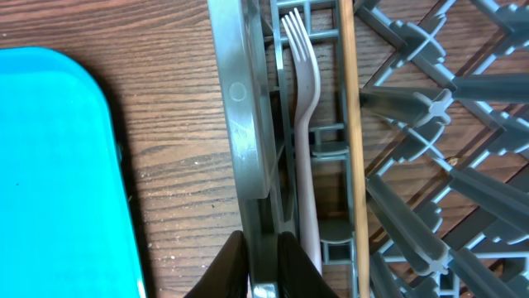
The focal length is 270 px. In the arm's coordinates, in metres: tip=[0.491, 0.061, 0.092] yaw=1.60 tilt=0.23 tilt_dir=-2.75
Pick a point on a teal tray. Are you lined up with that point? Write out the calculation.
Teal tray: pixel (69, 249)
Where the gripper would land: (261, 246)
Gap right in the picture ~ -0.168 m
Gap up in the picture ~ -0.075 m
Picture right, in the arm's axes = (cos(yaw), sin(yaw)) = (cos(1.60), sin(1.60)) = (-0.029, 1.000)
Picture up, in the arm's axes = (-sin(yaw), cos(yaw)) = (-1.000, -0.029)
Move = gap right * picture right + gap up * picture up = -0.168 * (-0.029, 1.000) + (-0.075) * (-1.000, -0.029) = (0.080, -0.166) m
New position = tip + move = (0.491, 0.061) + (0.080, -0.166) = (0.571, -0.105) m
Distance to move = sqrt(0.080**2 + (-0.166)**2) = 0.184 m
Lined up (within 0.02 m)? 0.184 >= 0.02, so no
